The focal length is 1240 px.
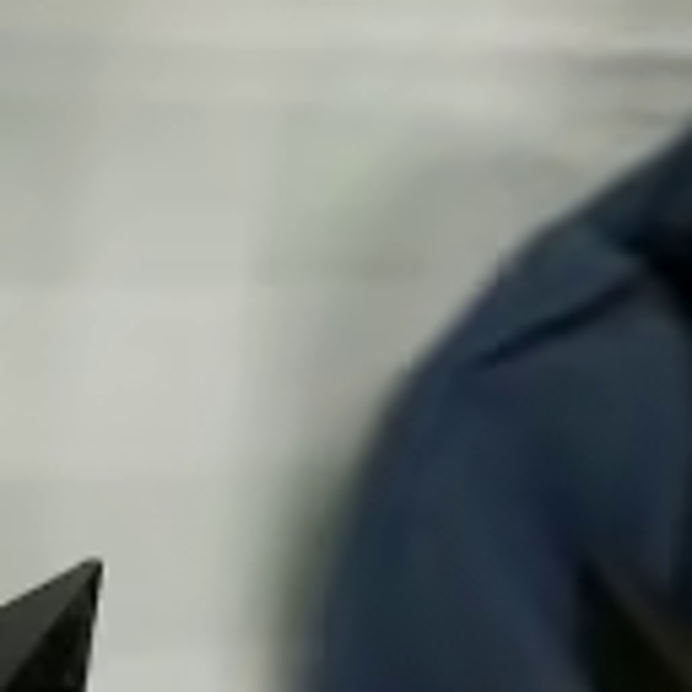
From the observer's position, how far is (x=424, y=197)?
289 mm

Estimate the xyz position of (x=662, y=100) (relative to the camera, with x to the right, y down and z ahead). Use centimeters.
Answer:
(7.6, -5.9, 29.9)

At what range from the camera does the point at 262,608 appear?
0.917 ft

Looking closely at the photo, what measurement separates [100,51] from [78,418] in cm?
8.2

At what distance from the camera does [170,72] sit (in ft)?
0.91

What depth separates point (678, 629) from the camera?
16.5 centimetres

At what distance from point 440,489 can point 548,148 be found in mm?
84

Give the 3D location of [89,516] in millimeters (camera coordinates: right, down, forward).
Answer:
(-57, 38, 272)

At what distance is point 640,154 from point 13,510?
0.17 m

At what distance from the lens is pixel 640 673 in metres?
0.17

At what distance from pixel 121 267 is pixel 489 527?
0.332 feet

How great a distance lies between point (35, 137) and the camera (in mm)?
272

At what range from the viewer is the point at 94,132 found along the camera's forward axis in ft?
0.90

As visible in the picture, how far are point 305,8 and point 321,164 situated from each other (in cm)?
3.6

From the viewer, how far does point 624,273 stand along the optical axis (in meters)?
0.29

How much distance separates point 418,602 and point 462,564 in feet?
0.04

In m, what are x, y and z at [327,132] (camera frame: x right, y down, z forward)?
(-0.004, -0.049, 0.285)

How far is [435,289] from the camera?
29.0cm
